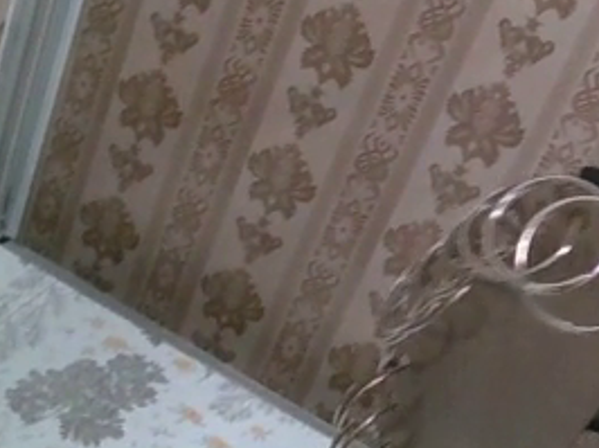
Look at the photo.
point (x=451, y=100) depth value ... 714 mm.
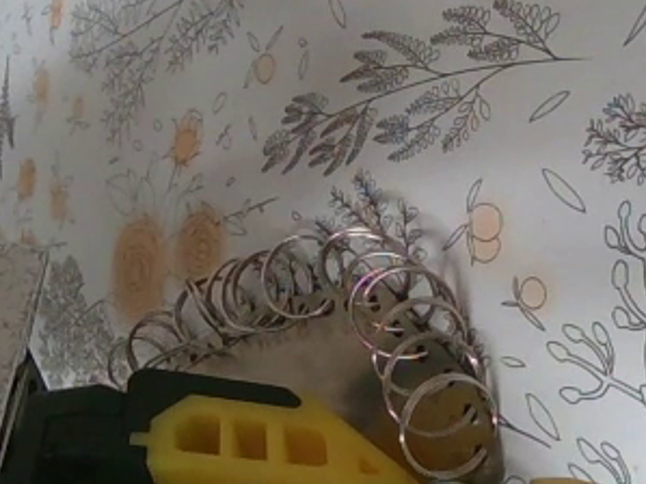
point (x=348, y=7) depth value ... 229 mm.
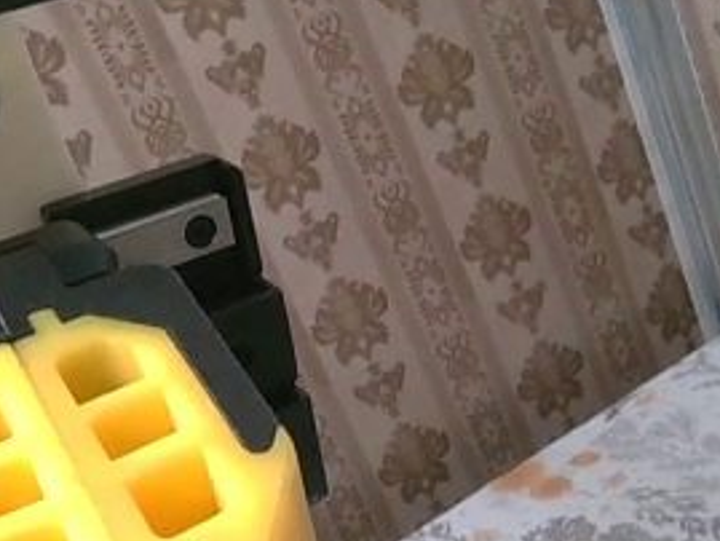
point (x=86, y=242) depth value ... 156 mm.
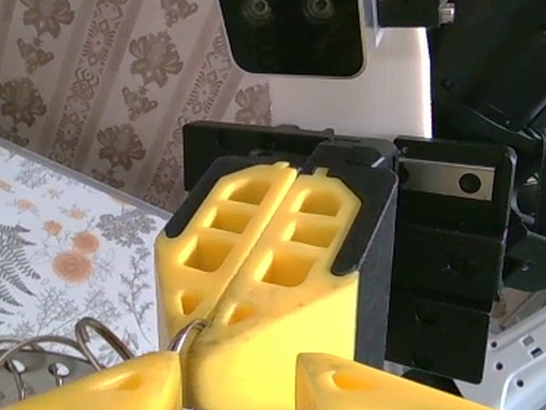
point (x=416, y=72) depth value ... 166 mm.
